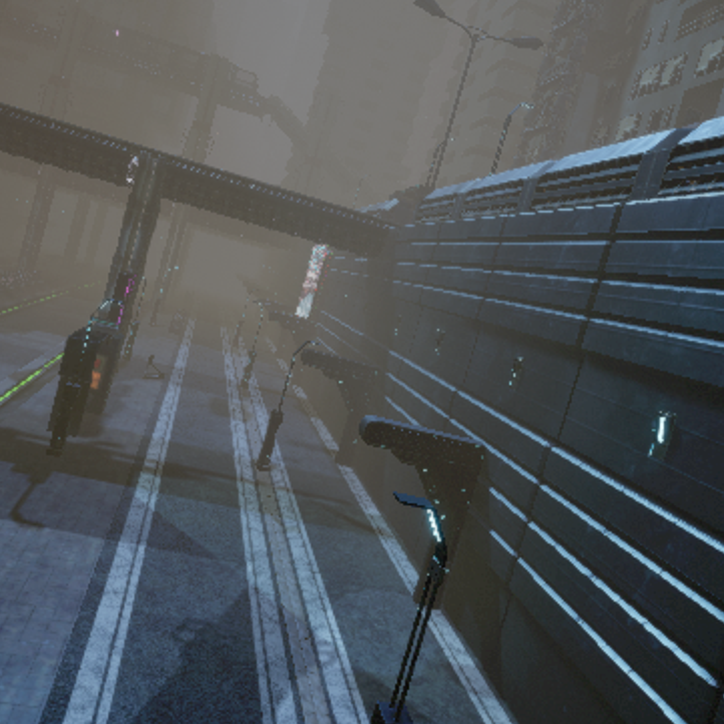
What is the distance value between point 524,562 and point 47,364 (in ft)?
95.4

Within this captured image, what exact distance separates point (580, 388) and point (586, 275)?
2.91m

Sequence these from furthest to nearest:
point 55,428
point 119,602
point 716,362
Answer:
1. point 55,428
2. point 119,602
3. point 716,362

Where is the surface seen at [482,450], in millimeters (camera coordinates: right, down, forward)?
(3361, 2413, 18784)

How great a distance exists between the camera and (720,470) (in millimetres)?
11411

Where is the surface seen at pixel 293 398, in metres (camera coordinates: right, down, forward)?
(-4.69, 2.24, 43.22)

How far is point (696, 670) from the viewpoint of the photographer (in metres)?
10.8

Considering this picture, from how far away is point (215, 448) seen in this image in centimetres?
2771

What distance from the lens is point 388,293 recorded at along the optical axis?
31786 mm

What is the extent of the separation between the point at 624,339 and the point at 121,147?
2852 centimetres

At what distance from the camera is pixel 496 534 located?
1742 centimetres

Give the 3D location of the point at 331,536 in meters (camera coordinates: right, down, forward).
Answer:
(-1.09, 5.77, 22.19)

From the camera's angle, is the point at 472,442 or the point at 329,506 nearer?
the point at 472,442

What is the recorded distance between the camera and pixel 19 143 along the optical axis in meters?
29.6

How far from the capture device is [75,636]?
43.1 ft

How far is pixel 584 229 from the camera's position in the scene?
649 inches

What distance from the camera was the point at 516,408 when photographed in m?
18.2

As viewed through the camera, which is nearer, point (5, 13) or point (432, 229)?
point (432, 229)

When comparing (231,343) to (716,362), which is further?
(231,343)

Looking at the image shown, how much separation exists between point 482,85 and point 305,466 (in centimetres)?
5385

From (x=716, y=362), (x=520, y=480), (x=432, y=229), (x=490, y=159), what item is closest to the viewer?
(x=716, y=362)

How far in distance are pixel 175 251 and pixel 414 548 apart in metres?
51.2

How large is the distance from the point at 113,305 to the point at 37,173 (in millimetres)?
42047
